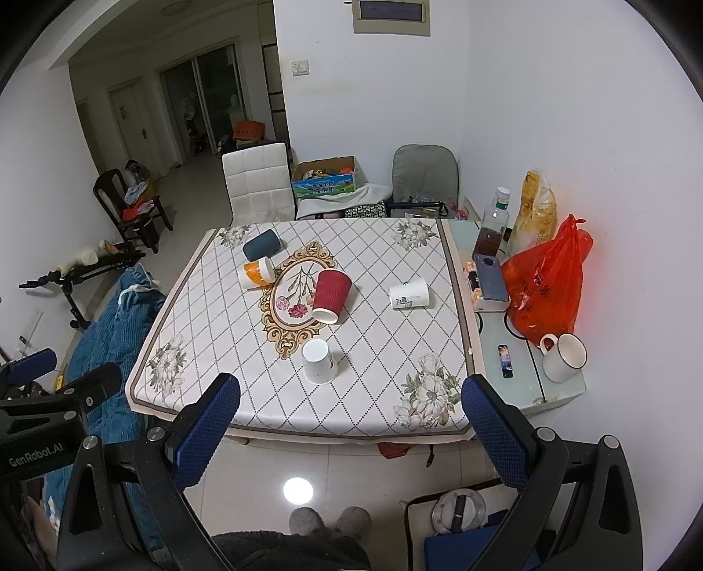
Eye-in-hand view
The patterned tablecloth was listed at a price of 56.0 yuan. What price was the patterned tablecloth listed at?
56.0 yuan

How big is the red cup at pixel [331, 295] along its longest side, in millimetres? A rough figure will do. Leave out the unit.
132

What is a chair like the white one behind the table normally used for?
It is normally used for sitting on.

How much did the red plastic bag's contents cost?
I can't tell from the photo what the contents cost.

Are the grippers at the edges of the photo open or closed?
The grippers appear to be open.

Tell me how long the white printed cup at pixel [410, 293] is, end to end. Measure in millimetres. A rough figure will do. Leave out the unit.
96

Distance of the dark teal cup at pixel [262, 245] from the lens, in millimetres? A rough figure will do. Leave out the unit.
794

